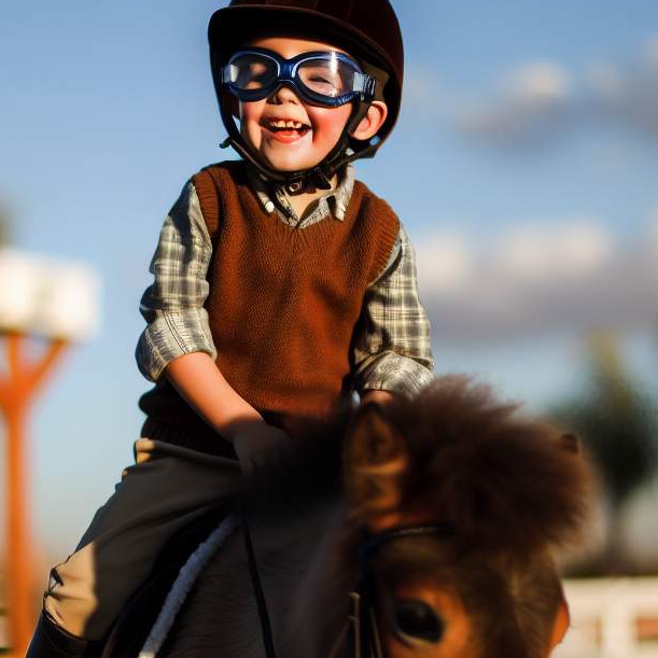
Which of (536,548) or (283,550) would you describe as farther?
(283,550)

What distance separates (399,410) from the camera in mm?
2403

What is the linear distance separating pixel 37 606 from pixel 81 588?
16.3 meters

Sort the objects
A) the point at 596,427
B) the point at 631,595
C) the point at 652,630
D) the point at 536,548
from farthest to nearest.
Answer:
the point at 596,427
the point at 652,630
the point at 631,595
the point at 536,548

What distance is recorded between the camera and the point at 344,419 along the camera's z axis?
266 centimetres

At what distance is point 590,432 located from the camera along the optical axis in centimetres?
2972

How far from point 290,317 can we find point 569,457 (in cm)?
94

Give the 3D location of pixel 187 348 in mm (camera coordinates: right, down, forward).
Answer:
(-307, 42, 3054)

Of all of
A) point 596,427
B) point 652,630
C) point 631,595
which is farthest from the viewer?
point 596,427

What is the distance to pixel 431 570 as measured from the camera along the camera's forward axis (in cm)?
219

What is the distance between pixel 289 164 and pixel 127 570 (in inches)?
38.5

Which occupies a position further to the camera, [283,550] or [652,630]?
[652,630]

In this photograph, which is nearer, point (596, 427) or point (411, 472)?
point (411, 472)

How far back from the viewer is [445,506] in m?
2.24

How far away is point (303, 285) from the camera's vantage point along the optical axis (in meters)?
3.15

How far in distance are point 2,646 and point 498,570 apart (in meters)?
18.1

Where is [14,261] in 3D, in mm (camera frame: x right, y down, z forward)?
(-3349, -723, 14910)

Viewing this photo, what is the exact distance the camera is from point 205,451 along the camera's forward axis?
10.6 ft

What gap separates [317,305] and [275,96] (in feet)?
1.60

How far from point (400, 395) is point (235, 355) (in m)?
0.66

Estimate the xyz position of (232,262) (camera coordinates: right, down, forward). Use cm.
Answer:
(-22, -15, 317)

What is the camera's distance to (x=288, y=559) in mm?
2750

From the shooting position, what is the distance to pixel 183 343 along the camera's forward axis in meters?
3.06
